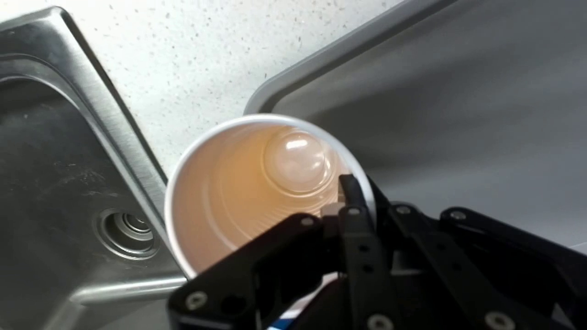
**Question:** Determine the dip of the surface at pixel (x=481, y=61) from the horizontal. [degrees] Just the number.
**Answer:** 0

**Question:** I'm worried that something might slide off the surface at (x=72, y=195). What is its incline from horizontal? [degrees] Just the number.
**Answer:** 2

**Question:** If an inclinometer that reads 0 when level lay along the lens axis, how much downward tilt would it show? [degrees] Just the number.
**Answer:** 58

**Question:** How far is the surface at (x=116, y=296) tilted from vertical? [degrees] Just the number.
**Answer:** 53

